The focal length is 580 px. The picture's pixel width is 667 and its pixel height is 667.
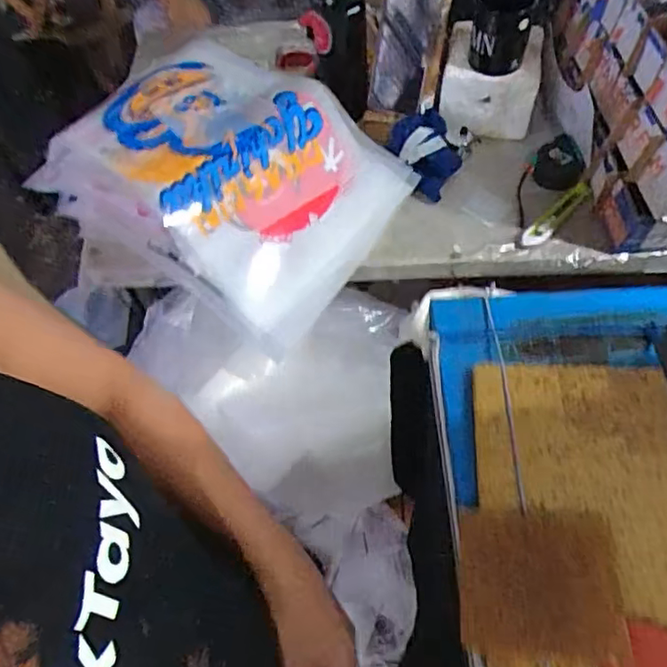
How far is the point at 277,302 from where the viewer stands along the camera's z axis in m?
0.831

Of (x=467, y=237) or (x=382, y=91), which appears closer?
(x=467, y=237)

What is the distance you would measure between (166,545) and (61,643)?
0.680 ft

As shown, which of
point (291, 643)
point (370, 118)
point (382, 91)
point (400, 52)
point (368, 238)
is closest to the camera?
point (291, 643)

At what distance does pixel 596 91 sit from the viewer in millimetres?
918

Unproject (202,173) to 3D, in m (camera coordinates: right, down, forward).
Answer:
(-0.173, -0.212, 0.767)

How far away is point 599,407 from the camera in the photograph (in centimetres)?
51.5

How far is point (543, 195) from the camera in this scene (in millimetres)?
940

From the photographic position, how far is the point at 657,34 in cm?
71.6

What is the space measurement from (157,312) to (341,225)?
1.298 ft

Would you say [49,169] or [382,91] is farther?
[382,91]

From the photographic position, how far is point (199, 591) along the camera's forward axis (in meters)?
0.453

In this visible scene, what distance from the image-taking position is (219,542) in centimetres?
47.4

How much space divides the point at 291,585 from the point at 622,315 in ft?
1.316

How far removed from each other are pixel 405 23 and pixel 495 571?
0.967 meters

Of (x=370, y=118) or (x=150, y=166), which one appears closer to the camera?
(x=150, y=166)

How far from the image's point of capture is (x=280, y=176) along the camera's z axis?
0.851 meters

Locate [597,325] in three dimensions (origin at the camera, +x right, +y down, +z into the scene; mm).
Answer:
(258, -8, 570)

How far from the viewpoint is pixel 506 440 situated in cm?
50.1

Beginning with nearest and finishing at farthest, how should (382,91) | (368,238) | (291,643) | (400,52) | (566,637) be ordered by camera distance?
1. (566,637)
2. (291,643)
3. (368,238)
4. (400,52)
5. (382,91)

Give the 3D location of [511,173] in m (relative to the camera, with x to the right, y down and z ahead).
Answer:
(0.293, -0.264, 0.961)

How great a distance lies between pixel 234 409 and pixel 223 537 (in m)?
0.599

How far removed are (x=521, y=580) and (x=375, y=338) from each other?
2.013 feet
